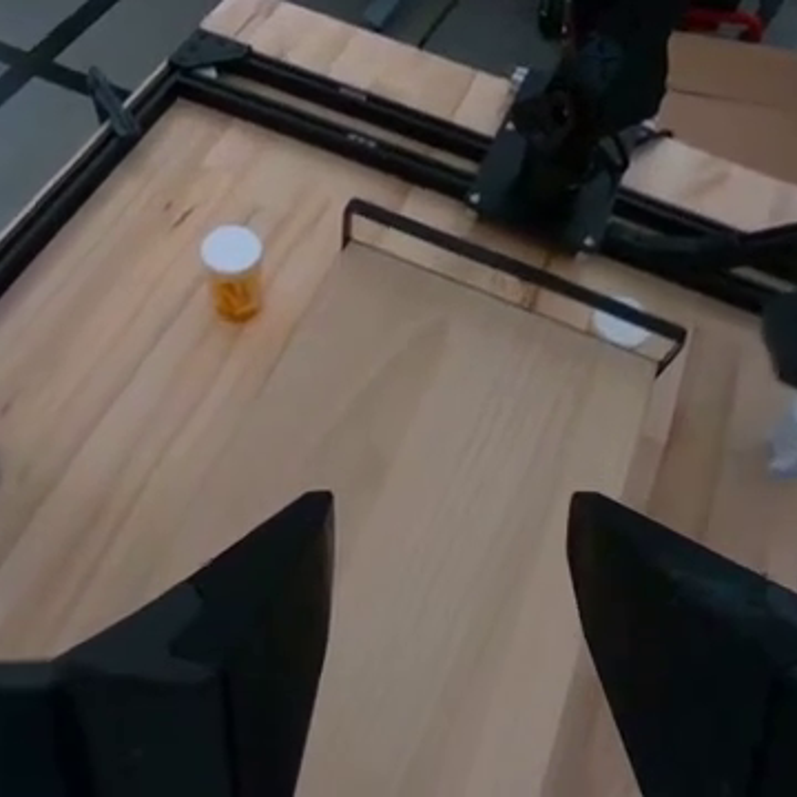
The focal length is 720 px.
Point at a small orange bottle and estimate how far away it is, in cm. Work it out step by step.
Position in the image: (229, 244)
Opposite edges: (232, 226), (232, 319)
Apparent span = 319 - 226 = 93 px
Real span ≈ 7.2 cm
Depth = focal length × real span / apparent span = 720 × 7.2 / 93 = 55.7 cm
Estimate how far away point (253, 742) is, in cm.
6.5
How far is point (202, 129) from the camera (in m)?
0.676
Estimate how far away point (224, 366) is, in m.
0.554
